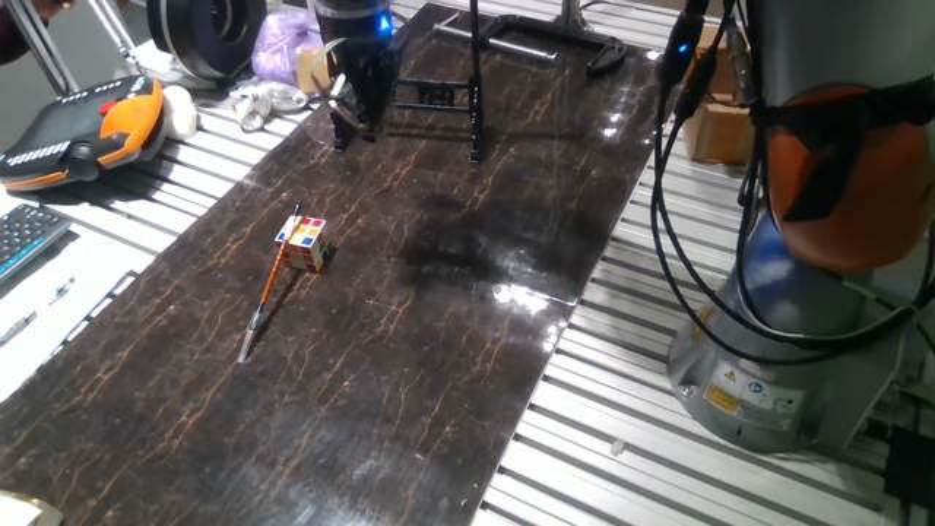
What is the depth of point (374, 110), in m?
0.83
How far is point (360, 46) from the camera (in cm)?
72.3
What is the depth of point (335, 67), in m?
0.75
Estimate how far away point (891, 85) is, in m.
0.44
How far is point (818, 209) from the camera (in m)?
0.48
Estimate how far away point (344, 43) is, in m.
0.72
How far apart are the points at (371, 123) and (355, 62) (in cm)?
8.8
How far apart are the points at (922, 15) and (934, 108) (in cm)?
6.1
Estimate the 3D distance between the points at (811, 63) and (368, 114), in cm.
49.6
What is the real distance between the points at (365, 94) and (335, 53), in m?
0.06
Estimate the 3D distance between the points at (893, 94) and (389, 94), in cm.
54.7
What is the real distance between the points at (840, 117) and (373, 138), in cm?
53.2
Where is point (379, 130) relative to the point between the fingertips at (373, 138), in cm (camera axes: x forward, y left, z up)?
-0.7, -0.8, 0.8
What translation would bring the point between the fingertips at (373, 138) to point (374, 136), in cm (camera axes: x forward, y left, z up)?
-1.8, -0.4, -0.1
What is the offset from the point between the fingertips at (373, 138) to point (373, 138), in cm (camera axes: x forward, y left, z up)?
-1.8, -0.3, -0.3
